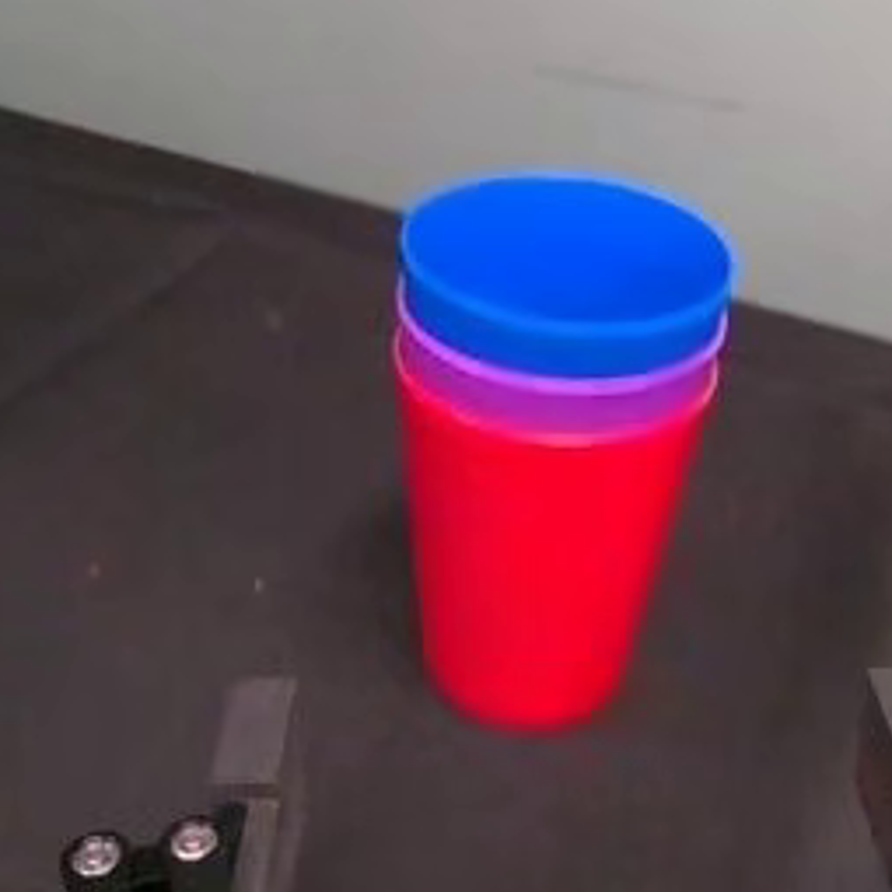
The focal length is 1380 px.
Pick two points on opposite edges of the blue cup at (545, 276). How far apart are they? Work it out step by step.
Real span ≈ 6.1 cm
Edges: (404, 276), (729, 276)
Apparent span = 729 - 404 = 325 px
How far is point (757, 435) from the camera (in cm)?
39.7
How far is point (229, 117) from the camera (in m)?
0.885
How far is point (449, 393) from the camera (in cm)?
25.1
